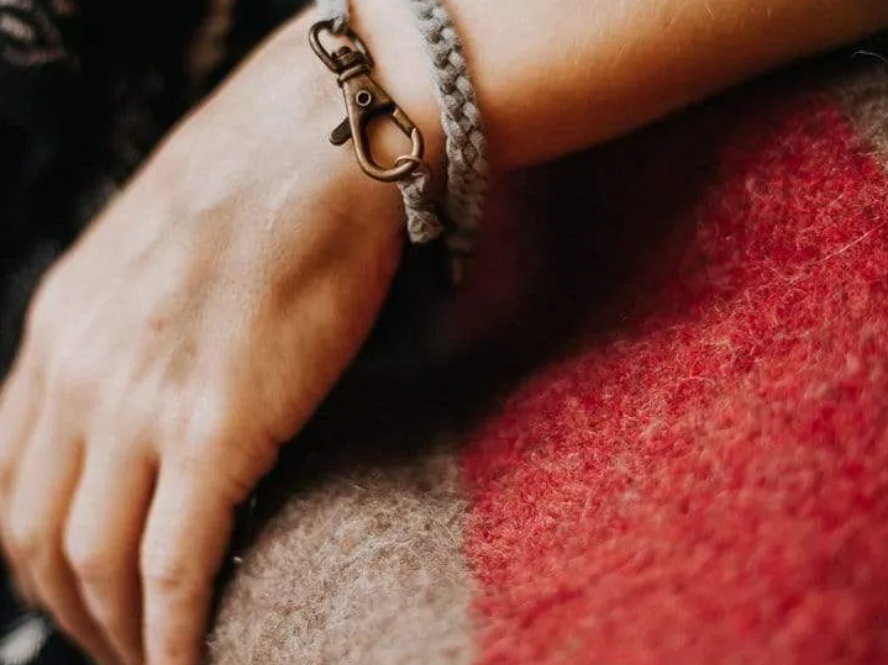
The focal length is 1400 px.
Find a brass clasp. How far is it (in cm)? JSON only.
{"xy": [366, 105], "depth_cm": 26.7}
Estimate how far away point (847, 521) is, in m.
0.198
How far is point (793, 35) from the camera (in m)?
0.271
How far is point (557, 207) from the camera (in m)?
0.300
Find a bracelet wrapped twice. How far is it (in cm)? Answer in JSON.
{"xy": [381, 103], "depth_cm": 26.8}
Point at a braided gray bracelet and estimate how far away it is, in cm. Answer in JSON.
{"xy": [448, 99], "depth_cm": 26.5}
